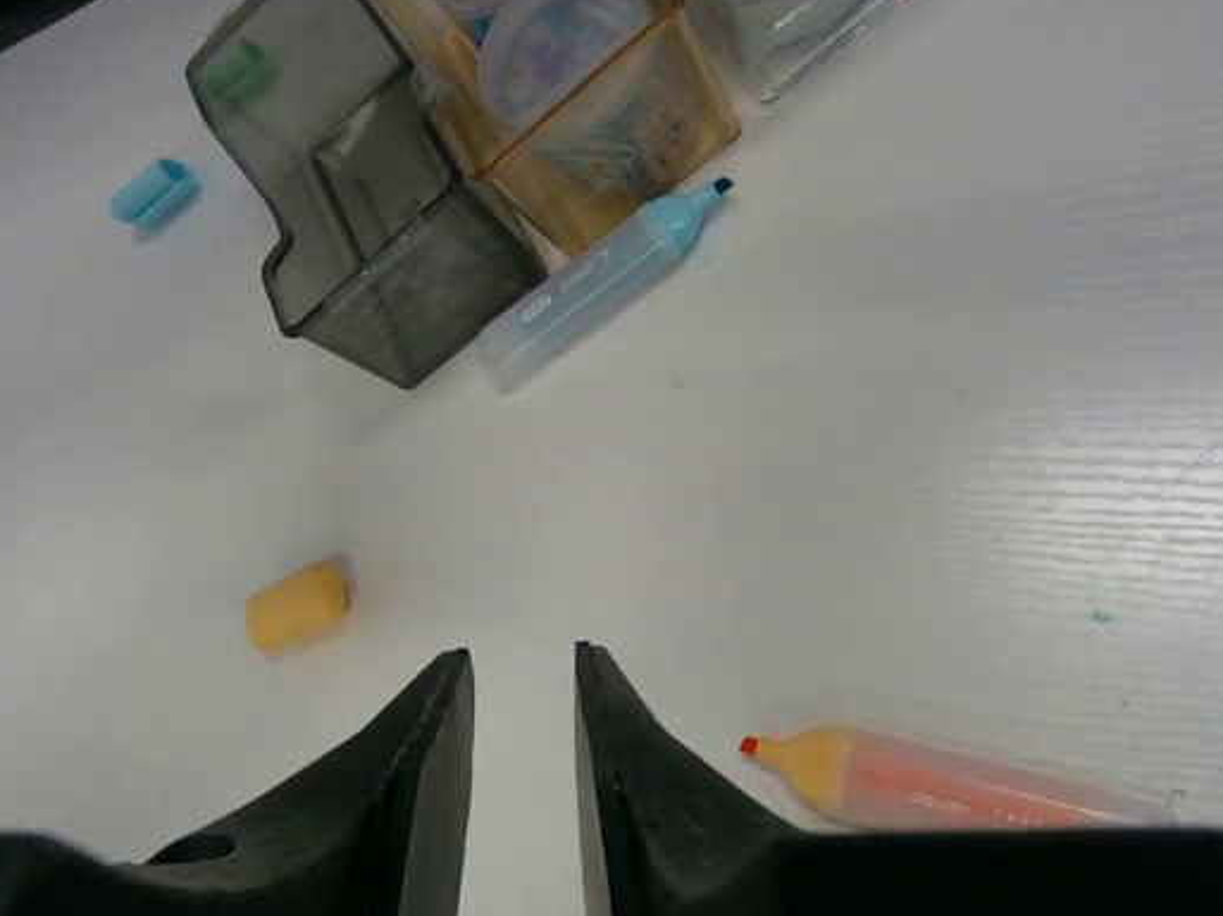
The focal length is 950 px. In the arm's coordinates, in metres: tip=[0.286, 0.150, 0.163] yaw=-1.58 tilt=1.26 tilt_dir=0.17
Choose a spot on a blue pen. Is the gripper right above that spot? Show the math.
Blue pen: pixel (649, 244)
Going straight down, the gripper lands at: (779, 756)
Gap right in the picture ~ -0.024 m
Gap up in the picture ~ 0.167 m
Picture right, in the arm's axes = (cos(yaw), sin(yaw)) = (cos(-1.58), sin(-1.58)) = (-0.009, -1.000)
Picture up, in the arm's axes = (-sin(yaw), cos(yaw)) = (1.000, -0.009)
Move = gap right * picture right + gap up * picture up = -0.024 * (-0.009, -1.000) + 0.167 * (1.000, -0.009) = (0.167, 0.022) m
Goal = tip + move = (0.286, 0.150) + (0.167, 0.022) = (0.453, 0.172) m
Length of the move = sqrt(0.167**2 + 0.022**2) = 0.168 m
Lined up (within 0.02 m)? 0.168 >= 0.02, so no
